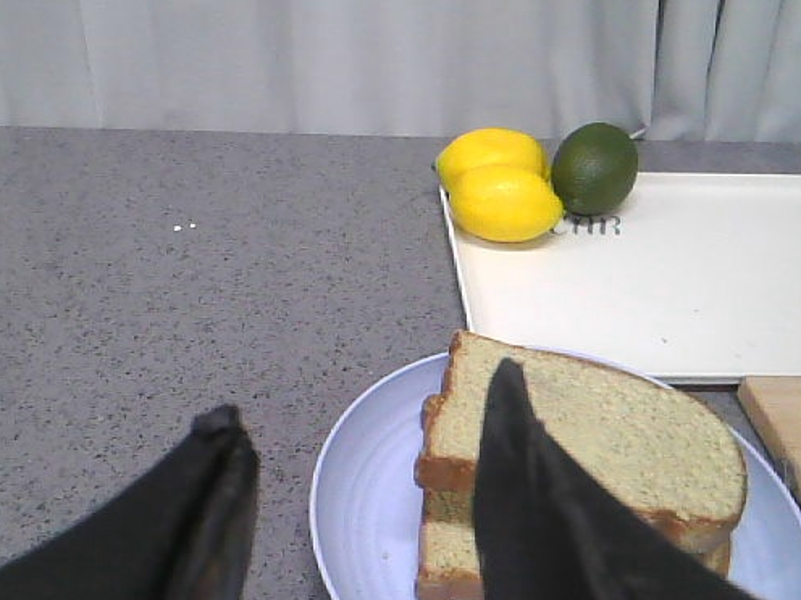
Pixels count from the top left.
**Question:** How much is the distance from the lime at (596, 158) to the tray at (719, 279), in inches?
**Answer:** 5.0

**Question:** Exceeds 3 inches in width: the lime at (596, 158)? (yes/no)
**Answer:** no

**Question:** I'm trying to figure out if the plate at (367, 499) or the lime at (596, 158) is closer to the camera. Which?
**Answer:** plate

